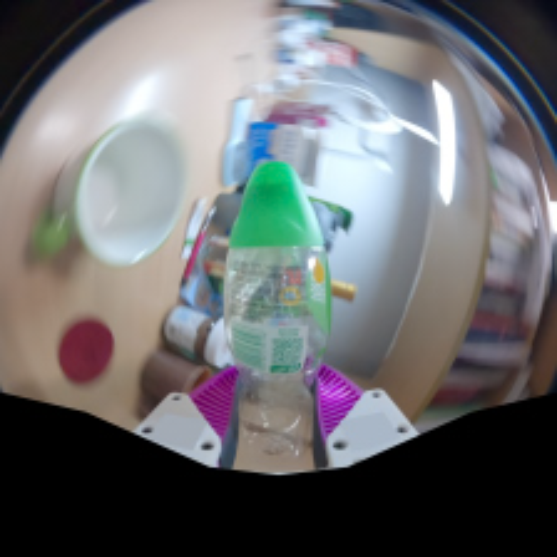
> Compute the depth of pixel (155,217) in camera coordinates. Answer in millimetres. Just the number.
152
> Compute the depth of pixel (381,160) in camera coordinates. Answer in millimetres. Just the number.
539
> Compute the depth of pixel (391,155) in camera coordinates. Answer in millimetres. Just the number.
527
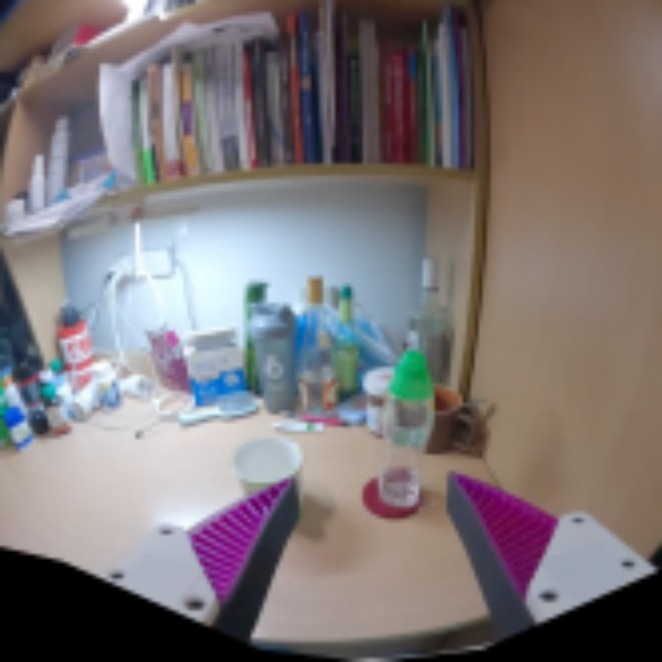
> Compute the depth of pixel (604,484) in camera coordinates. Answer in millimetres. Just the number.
245
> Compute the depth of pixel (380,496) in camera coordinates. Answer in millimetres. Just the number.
461
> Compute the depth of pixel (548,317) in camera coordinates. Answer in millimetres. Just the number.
363
